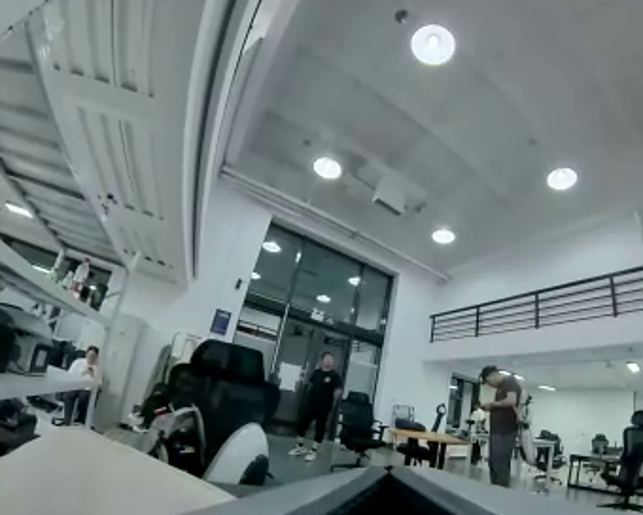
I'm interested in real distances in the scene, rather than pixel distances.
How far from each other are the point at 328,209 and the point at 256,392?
5762 mm

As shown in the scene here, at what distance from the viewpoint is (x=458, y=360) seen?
18.566 ft

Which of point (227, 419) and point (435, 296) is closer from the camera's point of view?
point (227, 419)

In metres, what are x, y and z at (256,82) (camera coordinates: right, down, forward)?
(-1.067, -2.722, 4.376)

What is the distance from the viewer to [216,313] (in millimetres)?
5292

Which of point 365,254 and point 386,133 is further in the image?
point 365,254

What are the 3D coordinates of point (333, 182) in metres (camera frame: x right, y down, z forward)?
(0.247, -1.668, 6.521)

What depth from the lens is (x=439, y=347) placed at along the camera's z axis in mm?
6248

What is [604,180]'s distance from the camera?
3997mm

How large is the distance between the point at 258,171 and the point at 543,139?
18.471 ft

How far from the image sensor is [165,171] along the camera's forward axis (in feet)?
7.669

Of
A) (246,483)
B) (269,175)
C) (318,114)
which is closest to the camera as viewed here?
(246,483)

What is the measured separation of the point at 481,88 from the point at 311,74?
283.6 centimetres

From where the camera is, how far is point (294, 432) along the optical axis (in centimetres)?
512.2

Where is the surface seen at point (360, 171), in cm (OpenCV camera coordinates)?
(77.0, -182.7, 608.5)

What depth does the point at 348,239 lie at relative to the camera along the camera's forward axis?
6952 mm

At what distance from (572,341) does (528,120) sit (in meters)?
3.964

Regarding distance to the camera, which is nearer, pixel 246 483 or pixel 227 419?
pixel 246 483

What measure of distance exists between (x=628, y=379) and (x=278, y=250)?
27.780ft

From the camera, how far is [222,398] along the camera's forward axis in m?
1.140

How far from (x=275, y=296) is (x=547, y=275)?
18.897 ft

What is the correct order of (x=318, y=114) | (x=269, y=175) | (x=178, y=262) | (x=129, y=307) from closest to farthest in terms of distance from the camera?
(x=178, y=262), (x=129, y=307), (x=318, y=114), (x=269, y=175)

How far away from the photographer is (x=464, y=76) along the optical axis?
4060 millimetres
